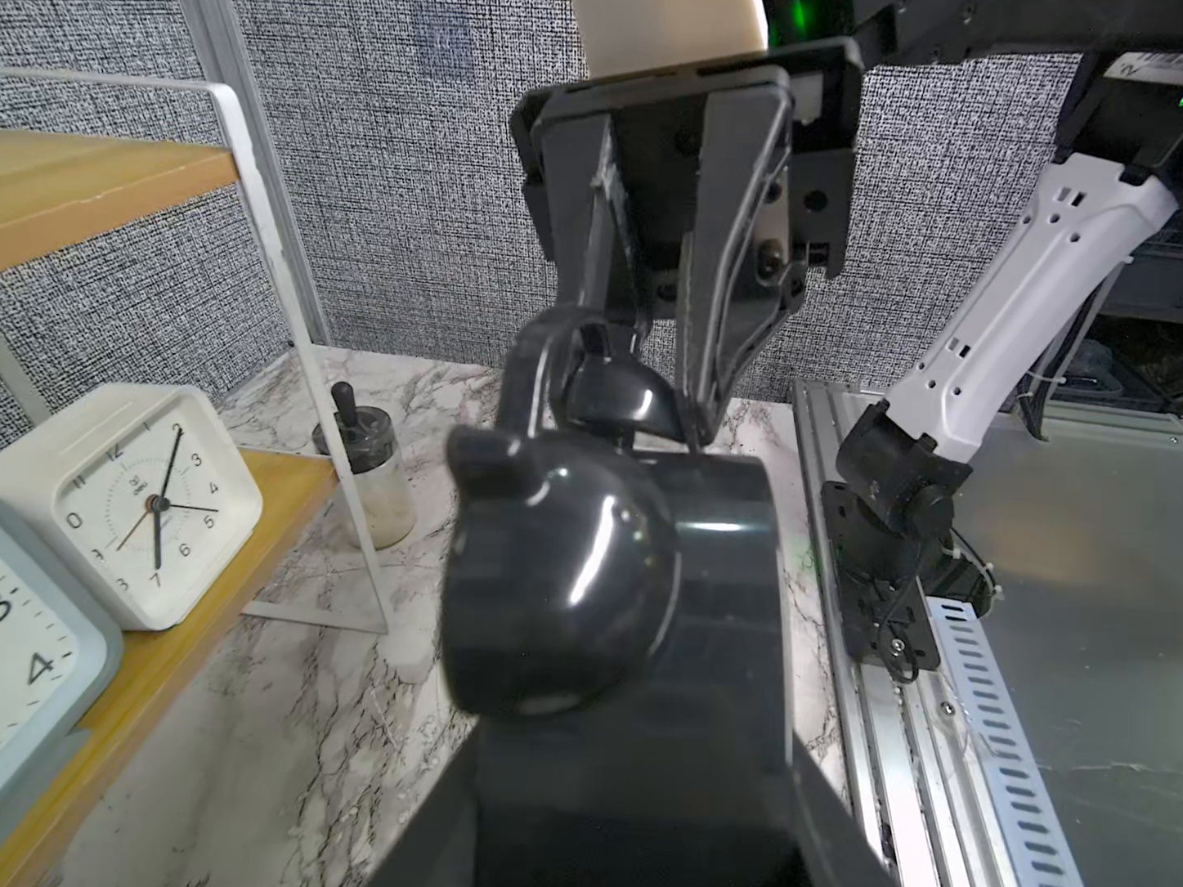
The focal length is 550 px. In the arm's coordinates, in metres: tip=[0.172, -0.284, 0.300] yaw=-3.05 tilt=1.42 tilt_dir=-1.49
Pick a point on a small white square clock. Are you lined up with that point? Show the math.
Small white square clock: pixel (127, 477)
Spot straight below the gripper: (623, 736)
Gap right in the image ~ -0.208 m
Gap up in the image ~ 0.131 m
Image right, in the arm's axes = (cos(yaw), sin(yaw)) = (cos(-3.05), sin(-3.05)) = (-0.996, -0.091)
Image up, in the arm's axes = (-sin(yaw), cos(yaw)) = (0.091, -0.996)
Move = gap right * image right + gap up * image up = -0.208 * (-0.996, -0.091) + 0.131 * (0.091, -0.996) = (0.219, -0.112) m
New position = tip + move = (0.172, -0.284) + (0.219, -0.112) = (0.391, -0.396) m
Length of the move = sqrt(0.219**2 + (-0.112)**2) = 0.246 m
Lined up (within 0.02 m)? 0.246 >= 0.02, so no
